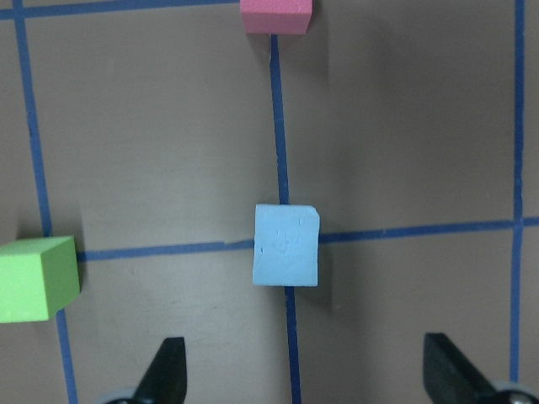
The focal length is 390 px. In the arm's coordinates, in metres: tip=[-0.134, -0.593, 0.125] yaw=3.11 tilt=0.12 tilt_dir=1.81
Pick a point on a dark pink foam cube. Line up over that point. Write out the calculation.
Dark pink foam cube: at (264, 16)
Spot straight below the gripper: (280, 222)
Error right in the picture ~ -0.009 m
Error up in the picture ~ 0.169 m
Picture right, in the arm's axes = (cos(yaw), sin(yaw)) = (cos(3.11), sin(3.11)) = (-1.000, 0.032)
Picture up, in the arm's axes = (-sin(yaw), cos(yaw)) = (-0.032, -1.000)
Move = error right * picture right + error up * picture up = -0.009 * (-1.000, 0.032) + 0.169 * (-0.032, -1.000) = (0.004, -0.169) m
Target = tip + move = (-0.134, -0.593) + (0.004, -0.169) = (-0.130, -0.762) m
Distance to move = sqrt(0.004**2 + (-0.169)**2) = 0.169 m
Lined up to begin with (within 0.02 m)? 0.169 >= 0.02, so no
